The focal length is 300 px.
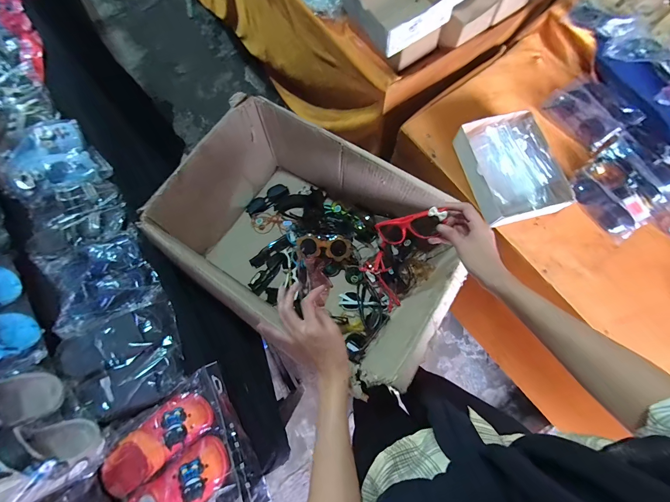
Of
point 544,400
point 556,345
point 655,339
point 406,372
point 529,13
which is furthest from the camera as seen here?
point 544,400

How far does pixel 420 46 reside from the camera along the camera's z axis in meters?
0.70

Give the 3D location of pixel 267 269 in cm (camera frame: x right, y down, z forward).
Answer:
(-16.5, 4.4, 73.7)

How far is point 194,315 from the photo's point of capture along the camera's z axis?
596 mm

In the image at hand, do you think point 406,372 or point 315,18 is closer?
point 406,372

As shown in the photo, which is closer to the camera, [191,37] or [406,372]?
[406,372]

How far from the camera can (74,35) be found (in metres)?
0.90

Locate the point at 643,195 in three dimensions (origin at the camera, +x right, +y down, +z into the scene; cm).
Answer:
(59.4, -10.7, 57.8)

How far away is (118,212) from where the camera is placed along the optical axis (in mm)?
621

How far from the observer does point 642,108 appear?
61.9 cm

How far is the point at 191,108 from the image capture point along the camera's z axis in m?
1.50

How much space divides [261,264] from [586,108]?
80.3cm

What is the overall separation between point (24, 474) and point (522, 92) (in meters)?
1.07

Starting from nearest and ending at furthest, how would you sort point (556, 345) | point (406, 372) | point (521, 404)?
point (556, 345)
point (406, 372)
point (521, 404)

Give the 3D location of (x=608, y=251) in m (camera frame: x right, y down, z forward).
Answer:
(0.527, 0.000, 0.577)

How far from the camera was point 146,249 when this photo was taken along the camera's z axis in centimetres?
59.0

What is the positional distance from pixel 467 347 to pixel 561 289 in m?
0.72

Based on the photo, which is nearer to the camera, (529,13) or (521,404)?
(529,13)

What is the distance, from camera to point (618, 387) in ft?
1.02

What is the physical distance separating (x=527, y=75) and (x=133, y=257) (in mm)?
943

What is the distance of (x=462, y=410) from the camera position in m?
0.42

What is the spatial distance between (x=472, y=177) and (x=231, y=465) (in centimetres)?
67.7

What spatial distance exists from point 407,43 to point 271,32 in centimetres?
61.8
